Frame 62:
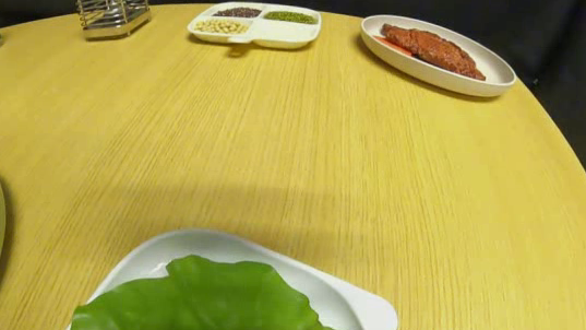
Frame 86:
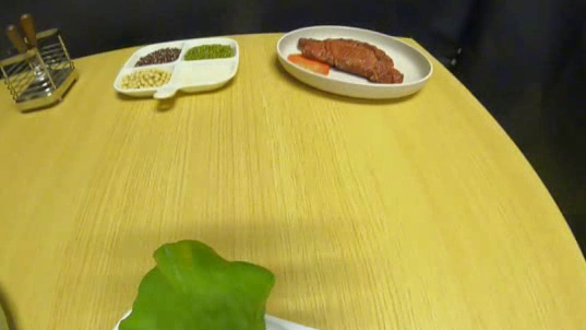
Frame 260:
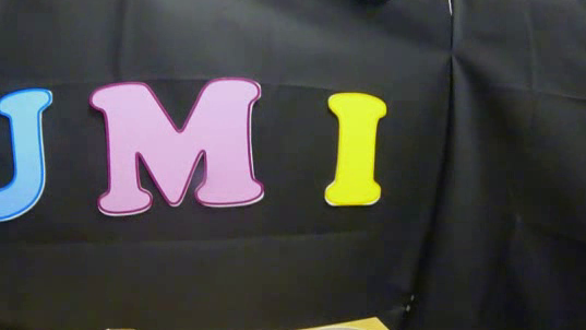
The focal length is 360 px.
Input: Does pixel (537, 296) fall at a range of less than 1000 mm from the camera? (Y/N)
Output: Y
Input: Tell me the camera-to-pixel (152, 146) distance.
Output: 713 mm
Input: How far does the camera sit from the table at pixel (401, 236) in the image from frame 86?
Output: 267 mm
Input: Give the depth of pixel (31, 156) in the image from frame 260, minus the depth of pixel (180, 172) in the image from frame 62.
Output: 382 mm
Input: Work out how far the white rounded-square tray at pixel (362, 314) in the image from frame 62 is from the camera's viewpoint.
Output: 164 mm
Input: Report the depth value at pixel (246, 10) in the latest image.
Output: 786 mm
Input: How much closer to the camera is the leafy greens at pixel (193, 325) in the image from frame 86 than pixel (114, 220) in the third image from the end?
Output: 66 mm
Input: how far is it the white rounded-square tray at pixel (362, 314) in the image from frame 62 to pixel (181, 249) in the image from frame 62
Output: 105 mm
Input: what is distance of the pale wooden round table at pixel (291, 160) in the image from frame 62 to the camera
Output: 258 mm
